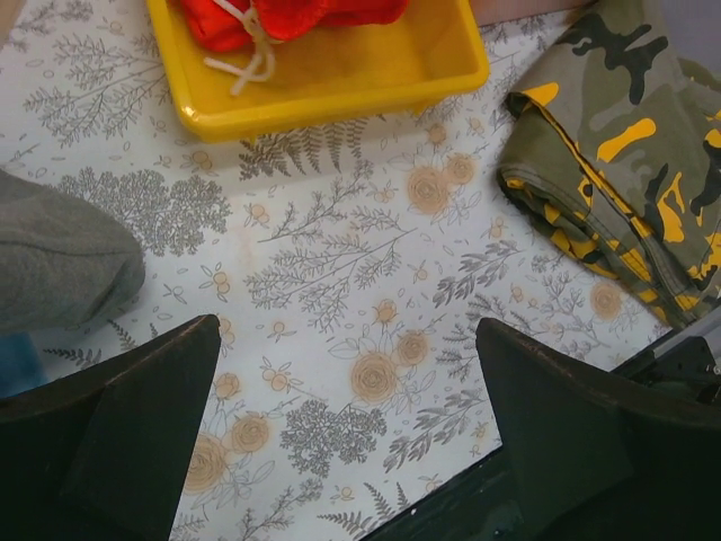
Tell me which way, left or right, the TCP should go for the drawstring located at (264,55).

left

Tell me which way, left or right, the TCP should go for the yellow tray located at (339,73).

left

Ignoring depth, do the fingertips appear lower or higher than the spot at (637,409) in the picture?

higher

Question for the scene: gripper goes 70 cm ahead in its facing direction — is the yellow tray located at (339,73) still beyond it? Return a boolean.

false

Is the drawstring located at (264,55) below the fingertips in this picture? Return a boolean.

false

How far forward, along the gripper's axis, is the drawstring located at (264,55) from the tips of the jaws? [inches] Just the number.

11.2

